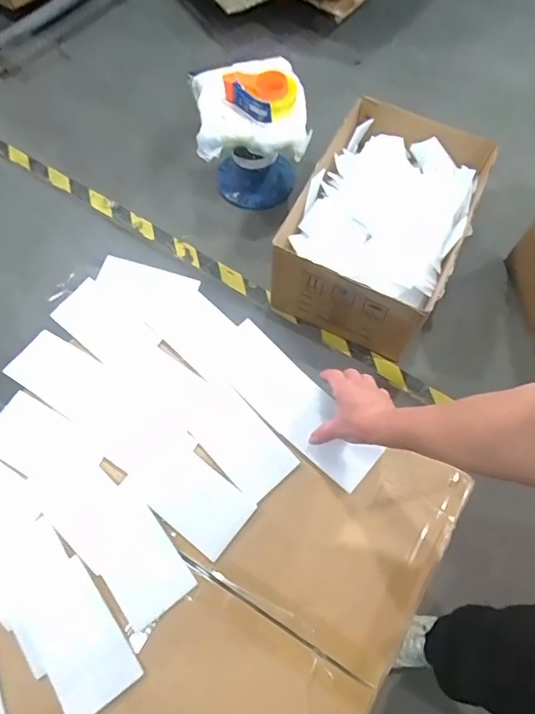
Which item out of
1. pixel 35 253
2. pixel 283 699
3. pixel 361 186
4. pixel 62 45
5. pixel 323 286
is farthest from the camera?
pixel 62 45

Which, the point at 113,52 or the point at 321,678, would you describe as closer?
the point at 321,678

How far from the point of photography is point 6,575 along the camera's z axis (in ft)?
1.830

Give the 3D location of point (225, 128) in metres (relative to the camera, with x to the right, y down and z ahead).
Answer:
(-0.101, -0.552, 1.206)

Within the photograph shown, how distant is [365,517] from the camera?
601mm

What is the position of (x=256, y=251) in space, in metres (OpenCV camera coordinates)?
(-0.031, -0.289, 1.373)

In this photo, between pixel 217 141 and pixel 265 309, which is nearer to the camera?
pixel 217 141

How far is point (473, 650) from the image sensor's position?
739 millimetres

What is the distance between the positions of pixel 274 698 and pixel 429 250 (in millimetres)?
986

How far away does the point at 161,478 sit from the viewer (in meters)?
0.610

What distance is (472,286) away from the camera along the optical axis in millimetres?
1335

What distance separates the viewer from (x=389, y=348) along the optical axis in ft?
4.174

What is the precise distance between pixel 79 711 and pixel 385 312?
0.874 meters

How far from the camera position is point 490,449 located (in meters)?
0.398

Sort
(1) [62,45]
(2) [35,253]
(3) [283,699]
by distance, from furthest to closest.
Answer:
(1) [62,45] > (2) [35,253] > (3) [283,699]

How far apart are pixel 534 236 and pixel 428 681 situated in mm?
1046

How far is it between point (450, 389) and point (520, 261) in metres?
0.384

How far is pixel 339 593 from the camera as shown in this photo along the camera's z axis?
57.2 cm

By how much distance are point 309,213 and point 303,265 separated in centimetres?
18.7

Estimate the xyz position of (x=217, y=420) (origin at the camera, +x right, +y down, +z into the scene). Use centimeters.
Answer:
(-6.5, 8.2, 64.2)

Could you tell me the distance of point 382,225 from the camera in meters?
1.237

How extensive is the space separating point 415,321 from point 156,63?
143.7 centimetres

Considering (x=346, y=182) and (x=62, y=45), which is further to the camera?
(x=62, y=45)
